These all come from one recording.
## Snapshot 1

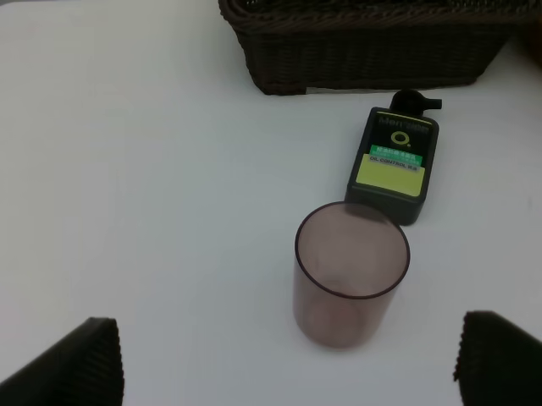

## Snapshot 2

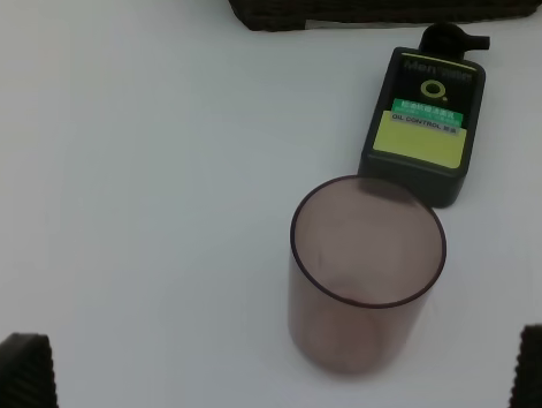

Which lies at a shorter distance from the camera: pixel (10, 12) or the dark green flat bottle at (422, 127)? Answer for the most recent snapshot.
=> the dark green flat bottle at (422, 127)
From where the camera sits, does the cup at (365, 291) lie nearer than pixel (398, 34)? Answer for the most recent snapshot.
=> yes
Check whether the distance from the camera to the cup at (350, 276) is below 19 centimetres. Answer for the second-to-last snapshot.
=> no
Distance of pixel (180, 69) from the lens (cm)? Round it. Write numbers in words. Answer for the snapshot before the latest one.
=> fifty-six centimetres
